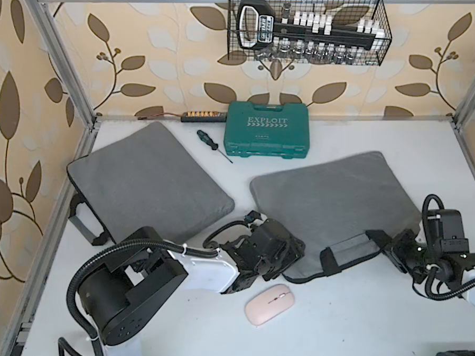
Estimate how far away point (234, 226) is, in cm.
90.4
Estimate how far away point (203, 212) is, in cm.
98.2
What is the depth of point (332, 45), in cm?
87.7
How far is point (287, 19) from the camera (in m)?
0.84
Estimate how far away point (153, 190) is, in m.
1.02
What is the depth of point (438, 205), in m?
0.80
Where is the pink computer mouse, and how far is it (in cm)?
(269, 301), 85.2 cm
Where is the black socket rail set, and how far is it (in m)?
(255, 22), 0.860 m
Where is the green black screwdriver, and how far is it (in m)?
(201, 133), 1.176 m
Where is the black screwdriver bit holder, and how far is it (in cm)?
(188, 115), 122.4 cm
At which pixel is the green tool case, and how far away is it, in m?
(254, 130), 1.152 m
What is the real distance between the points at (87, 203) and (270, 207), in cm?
47.2
